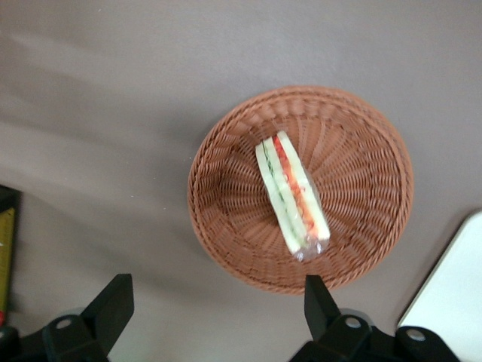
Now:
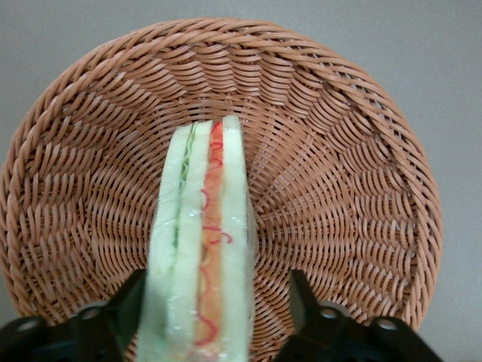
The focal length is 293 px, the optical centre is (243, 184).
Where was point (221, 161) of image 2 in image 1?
[285, 156]
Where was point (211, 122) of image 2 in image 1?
[271, 138]
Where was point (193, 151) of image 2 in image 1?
[270, 156]
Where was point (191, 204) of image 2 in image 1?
[281, 181]
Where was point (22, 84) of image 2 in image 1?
[166, 155]
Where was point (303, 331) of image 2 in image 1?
on the gripper
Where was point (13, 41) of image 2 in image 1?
[155, 136]
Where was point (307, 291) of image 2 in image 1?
on the gripper
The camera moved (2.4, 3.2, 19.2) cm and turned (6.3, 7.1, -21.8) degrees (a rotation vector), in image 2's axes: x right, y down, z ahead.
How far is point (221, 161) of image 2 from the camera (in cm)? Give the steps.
In image 1: (285, 156)
Lens distortion: small
Without the rotation = (285, 156) rotated by (-6.3, -7.1, 21.8) degrees = (250, 198)
Disparity in y = 198 − 161 = 37 px
Pixels from centre = 198 − 184 = 14 px
Depth = (focal length × move down − pixels from centre × move ahead) / disparity = (293 × 3.2 − 14 × 19.2) / 37 = (937.6 − 268.8) / 37 = 668.8 / 37 = 18.1 cm
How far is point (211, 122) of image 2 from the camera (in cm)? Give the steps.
In image 1: (271, 138)
Lens distortion: small
Without the rotation = (271, 138) rotated by (-6.3, -7.1, 21.8) degrees = (244, 177)
Disparity in y = 177 − 122 = 55 px
Pixels from centre = 177 − 184 = -7 px
Depth = (focal length × move down − pixels from centre × move ahead) / disparity = (293 × 3.2 − (-7) × 19.2) / 55 = (937.6 − (-134.4)) / 55 = 1072 / 55 = 19.5 cm
